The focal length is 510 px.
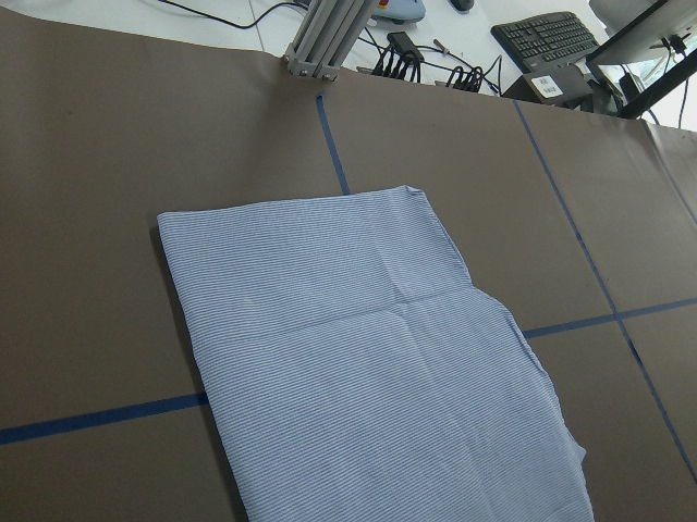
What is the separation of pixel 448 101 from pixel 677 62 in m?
0.722

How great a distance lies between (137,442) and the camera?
14.80 inches

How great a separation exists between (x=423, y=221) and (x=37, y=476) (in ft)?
1.503

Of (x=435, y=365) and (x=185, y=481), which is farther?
(x=435, y=365)

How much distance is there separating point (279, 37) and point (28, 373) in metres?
0.652

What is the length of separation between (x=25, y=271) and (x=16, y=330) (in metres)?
0.048

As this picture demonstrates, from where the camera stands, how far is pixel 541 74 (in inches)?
41.43

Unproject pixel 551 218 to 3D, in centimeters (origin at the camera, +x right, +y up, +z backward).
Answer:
(30.5, 6.9, -76.4)

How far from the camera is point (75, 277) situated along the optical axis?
0.407 m

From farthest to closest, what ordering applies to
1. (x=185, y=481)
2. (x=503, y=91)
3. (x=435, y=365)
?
(x=503, y=91), (x=435, y=365), (x=185, y=481)

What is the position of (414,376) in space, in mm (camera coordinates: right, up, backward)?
(66, -115, -514)

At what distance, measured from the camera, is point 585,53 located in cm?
132.0

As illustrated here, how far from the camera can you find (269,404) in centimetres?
43.1

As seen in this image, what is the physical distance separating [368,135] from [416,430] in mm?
367

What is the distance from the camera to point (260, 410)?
42.6 centimetres

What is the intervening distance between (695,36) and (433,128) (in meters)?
0.887

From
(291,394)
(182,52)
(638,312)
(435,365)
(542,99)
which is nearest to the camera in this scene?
(291,394)

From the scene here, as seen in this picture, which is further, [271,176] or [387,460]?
[271,176]

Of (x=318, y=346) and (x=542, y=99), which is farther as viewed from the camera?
(x=542, y=99)

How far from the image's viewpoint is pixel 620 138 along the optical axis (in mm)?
1003

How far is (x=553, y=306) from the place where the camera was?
2.203 ft

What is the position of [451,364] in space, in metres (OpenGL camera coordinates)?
(0.110, -0.108, -0.543)

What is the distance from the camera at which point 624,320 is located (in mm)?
734
